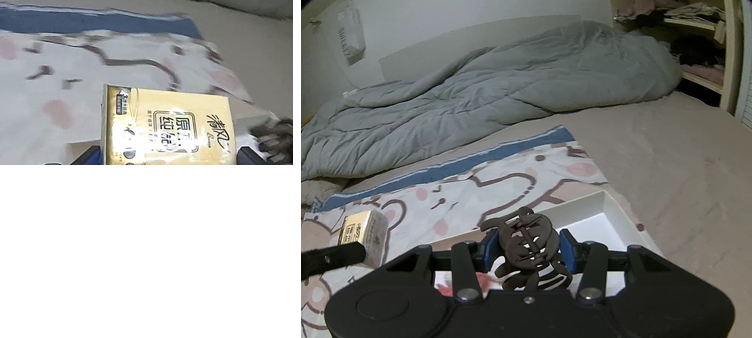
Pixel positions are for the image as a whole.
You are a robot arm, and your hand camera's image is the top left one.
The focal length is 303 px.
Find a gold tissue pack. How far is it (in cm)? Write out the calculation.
Pixel: (168, 136)
Edge pixels: (101, 137), (235, 140)
Size in the image = √((235 - 101)² + (140 - 137)²) = 134 px
True size ≈ 6.6 cm
Distance = focal length × true size / size in the image = 303 × 6.6 / 134 = 14.9 cm
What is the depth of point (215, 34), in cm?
70.6
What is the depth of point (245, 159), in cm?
13.2
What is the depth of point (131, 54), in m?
0.487
